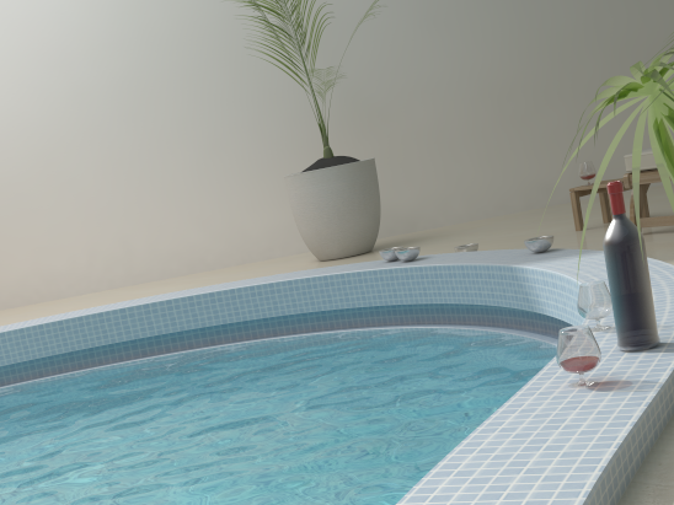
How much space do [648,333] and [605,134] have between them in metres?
6.08

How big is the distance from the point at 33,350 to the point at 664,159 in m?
5.33

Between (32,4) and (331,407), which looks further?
(32,4)

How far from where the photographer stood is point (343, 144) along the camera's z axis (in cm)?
872

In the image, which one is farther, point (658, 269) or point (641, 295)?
point (658, 269)

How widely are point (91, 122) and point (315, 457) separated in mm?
5729

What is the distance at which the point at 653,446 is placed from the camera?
2.29 m

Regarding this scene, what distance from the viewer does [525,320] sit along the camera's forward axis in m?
5.18

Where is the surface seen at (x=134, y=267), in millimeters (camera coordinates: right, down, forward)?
(-1653, 121, 8854)

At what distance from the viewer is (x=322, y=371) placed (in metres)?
5.09

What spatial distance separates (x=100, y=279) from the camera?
8.87 m

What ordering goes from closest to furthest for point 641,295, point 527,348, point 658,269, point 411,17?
point 641,295, point 658,269, point 527,348, point 411,17

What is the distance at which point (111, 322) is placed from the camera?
254 inches

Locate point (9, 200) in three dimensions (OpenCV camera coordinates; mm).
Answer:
(-2675, -422, 8828)

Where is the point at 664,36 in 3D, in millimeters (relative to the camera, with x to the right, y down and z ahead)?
(2490, -1639, 8574)

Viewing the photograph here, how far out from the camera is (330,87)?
28.5ft

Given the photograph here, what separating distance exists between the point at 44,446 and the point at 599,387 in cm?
281

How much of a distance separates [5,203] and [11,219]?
0.14 m

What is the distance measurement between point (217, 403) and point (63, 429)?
725mm

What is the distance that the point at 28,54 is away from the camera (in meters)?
8.71

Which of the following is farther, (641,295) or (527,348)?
(527,348)

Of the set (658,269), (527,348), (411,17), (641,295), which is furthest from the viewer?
(411,17)

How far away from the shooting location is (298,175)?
24.9 feet
